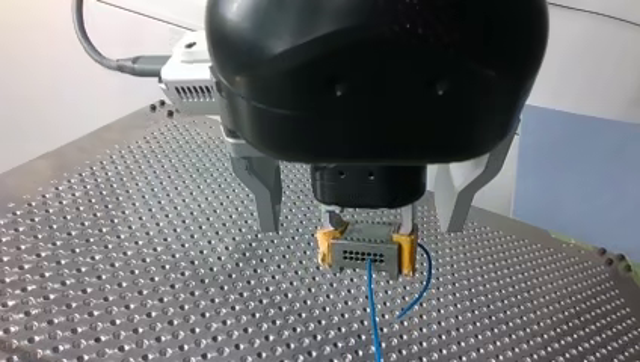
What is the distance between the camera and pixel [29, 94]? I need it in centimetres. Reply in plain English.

Along the camera's viewing axis, pixel [29, 94] is 139.2 cm out.

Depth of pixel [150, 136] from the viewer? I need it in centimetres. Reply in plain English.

Pixel [150, 136] is at a depth of 68.5 cm.

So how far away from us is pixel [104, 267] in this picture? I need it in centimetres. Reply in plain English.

Relative to the camera, pixel [104, 267] sits at a depth of 43.0 cm.

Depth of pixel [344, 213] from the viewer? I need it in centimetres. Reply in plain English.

The depth at pixel [344, 213] is 63.6 cm.

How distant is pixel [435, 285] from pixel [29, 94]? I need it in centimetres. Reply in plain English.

Pixel [29, 94] and pixel [435, 285] are 138.9 cm apart.

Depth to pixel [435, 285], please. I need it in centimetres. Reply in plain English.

The depth at pixel [435, 285] is 54.3 cm.

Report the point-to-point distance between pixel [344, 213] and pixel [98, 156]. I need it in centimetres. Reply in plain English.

The distance separating pixel [344, 213] and pixel [98, 156] is roughly 33.3 cm.

